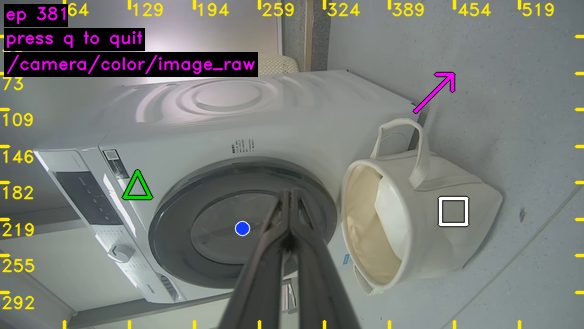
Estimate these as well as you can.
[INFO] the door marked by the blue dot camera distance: 63 cm
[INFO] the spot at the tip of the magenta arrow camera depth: 49 cm
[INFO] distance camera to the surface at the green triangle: 46 cm
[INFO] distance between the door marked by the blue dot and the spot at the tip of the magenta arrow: 64 cm
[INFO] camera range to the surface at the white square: 39 cm
